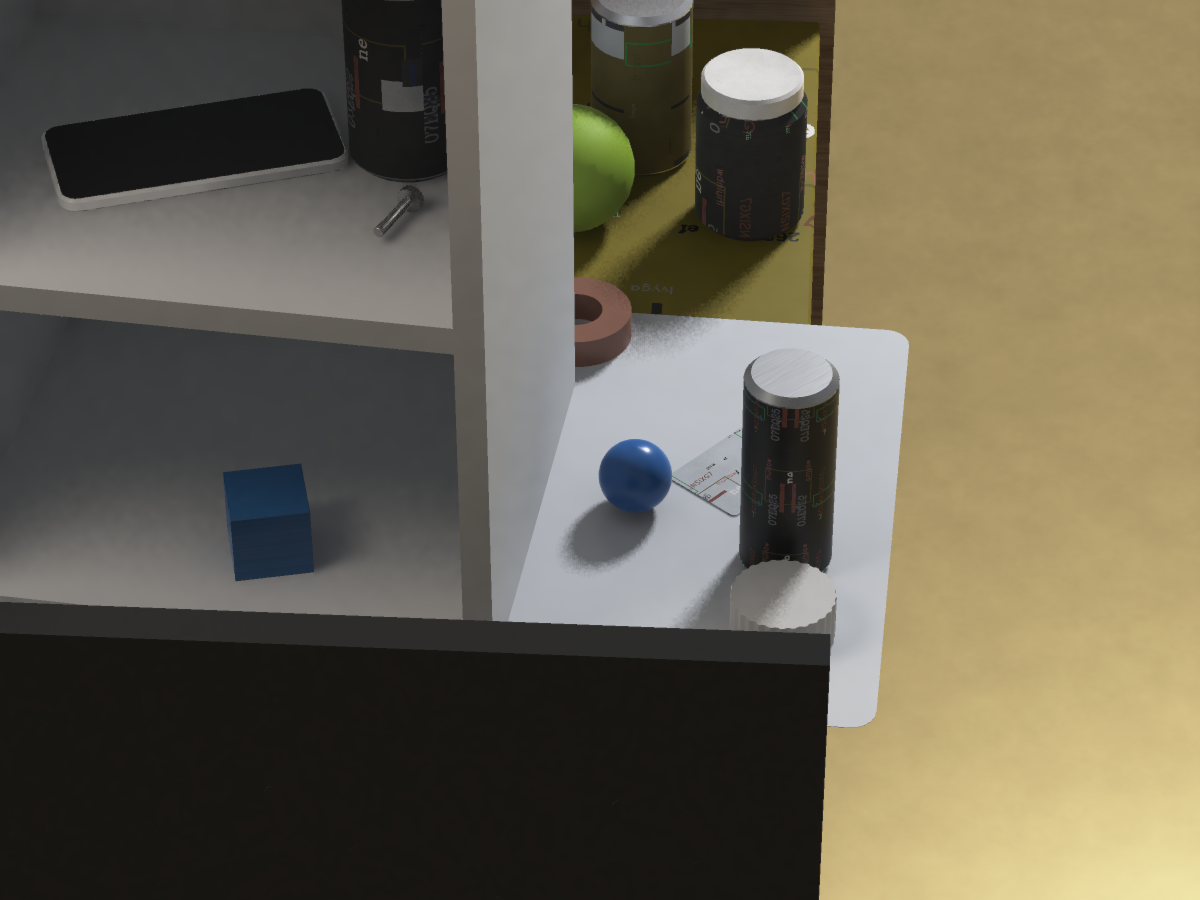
distance camera the cube at column 268, row 522
[feet] Just the number. -> 6.8
At what distance from the camera does the ball at column 635, row 475 appear in feet? Just the number. -> 7.0
From where this photo was taken, how far away is the cap at column 783, row 599 in feet? Just the number. -> 6.8
How far back from the lens is point column 605, row 222 in feet? Just the number. -> 7.9
